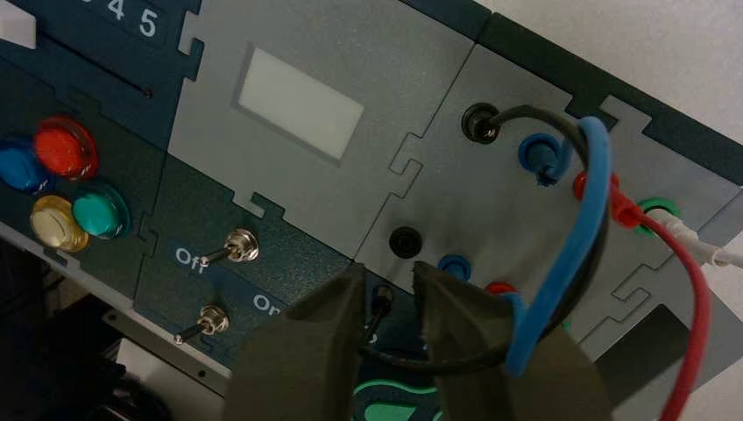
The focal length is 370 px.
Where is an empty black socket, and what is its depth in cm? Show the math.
Position in the image: (405, 241)
Edges: (393, 230), (417, 254)
Size in pixels = √((417 - 393)² + (254 - 230)²) = 34 px
Real size ≈ 1.4 cm
Distance from the camera = focal length × real size / size in pixels = 370 × 1.4 / 34 = 15.2 cm
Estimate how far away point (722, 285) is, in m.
0.133
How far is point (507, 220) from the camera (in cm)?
14.4
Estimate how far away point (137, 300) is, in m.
0.214
